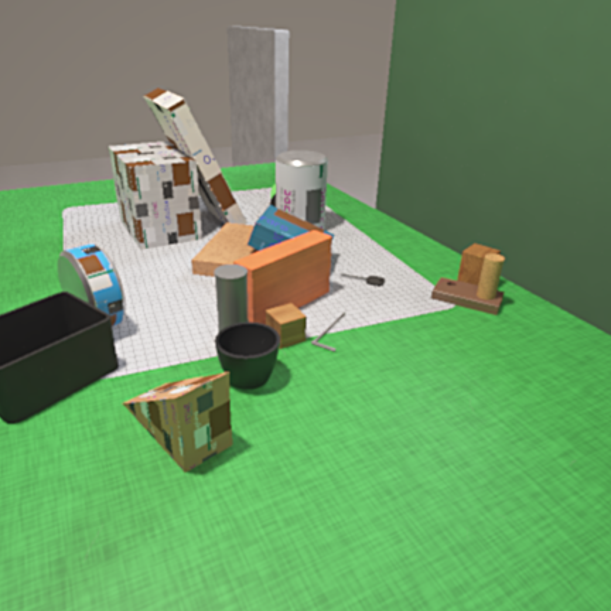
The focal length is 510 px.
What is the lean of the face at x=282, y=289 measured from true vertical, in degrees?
0°.
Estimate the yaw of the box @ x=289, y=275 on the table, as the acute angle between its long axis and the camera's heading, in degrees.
41°.
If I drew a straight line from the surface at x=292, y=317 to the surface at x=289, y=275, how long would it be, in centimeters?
6.0 cm.
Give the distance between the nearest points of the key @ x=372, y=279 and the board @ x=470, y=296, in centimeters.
5.9 cm.
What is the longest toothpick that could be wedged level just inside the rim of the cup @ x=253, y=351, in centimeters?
5.1 cm.
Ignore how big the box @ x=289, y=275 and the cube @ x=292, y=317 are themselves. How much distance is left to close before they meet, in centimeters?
1.3 cm.
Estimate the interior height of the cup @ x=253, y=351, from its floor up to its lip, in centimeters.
3.8 cm.
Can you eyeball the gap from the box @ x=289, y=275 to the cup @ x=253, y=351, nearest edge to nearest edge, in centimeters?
4.6 cm.
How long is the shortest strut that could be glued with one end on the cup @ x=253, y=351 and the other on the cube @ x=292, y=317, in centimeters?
2.4 cm.
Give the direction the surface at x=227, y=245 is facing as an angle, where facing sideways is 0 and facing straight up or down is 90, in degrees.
90°.
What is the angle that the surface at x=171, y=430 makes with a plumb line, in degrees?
0°.
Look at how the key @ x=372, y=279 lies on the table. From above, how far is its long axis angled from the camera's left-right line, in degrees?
19°.
